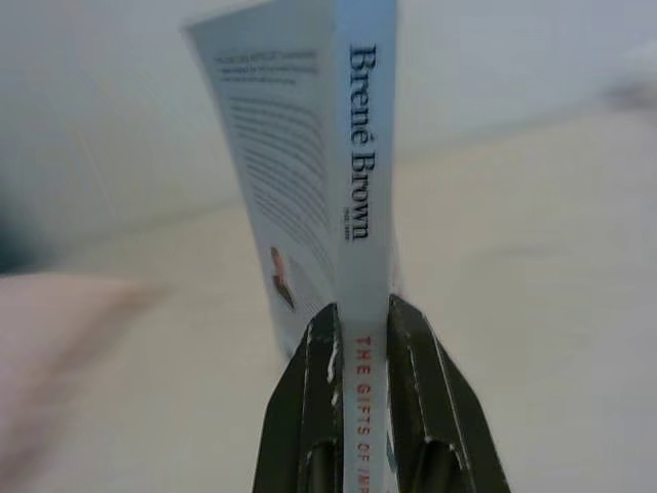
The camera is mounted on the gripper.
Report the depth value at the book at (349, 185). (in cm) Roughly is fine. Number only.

8

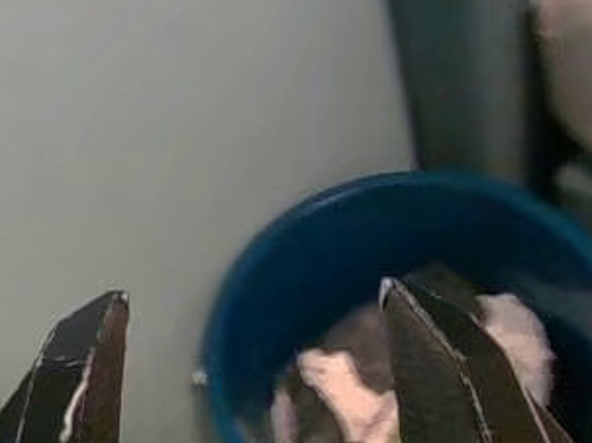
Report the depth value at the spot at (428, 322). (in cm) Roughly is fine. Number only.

10

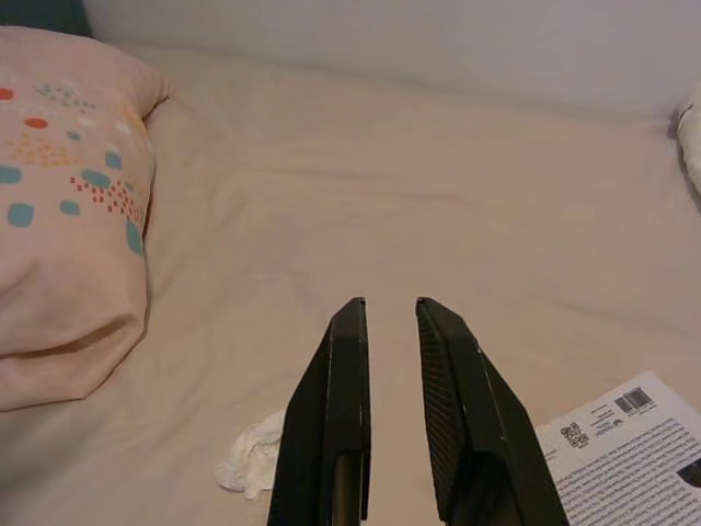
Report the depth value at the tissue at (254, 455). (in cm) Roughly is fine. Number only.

31

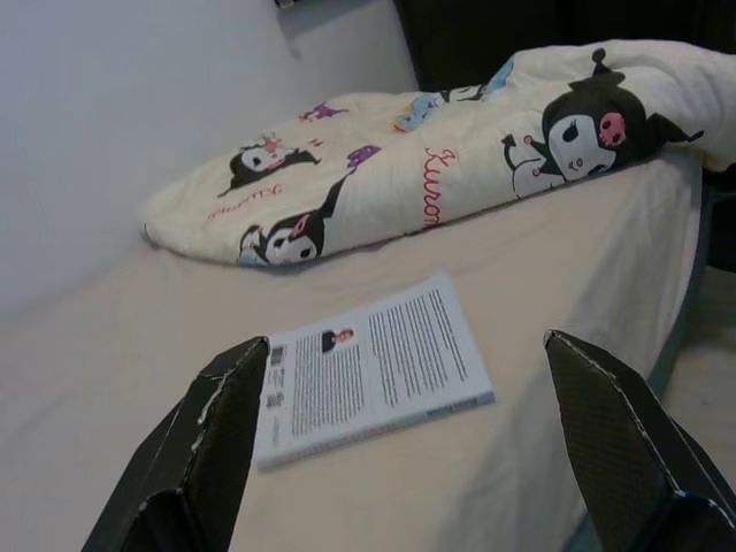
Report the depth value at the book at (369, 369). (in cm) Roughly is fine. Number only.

42

